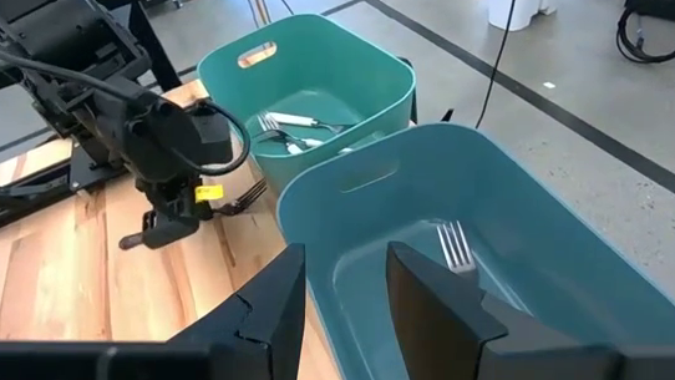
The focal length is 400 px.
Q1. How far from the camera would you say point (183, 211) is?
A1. 0.38 m

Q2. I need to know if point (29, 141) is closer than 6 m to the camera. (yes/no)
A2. yes

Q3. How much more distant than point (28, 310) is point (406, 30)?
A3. 1.87 m

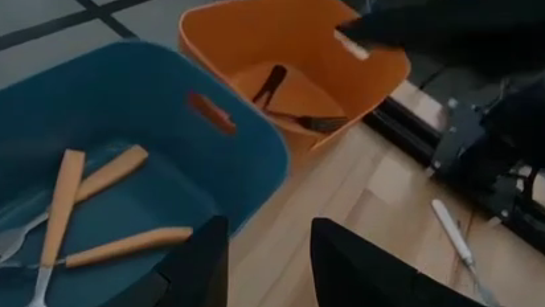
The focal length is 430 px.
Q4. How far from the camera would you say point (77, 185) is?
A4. 0.36 m

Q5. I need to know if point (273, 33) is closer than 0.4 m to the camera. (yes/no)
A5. no

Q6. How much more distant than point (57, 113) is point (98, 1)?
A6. 1.66 m

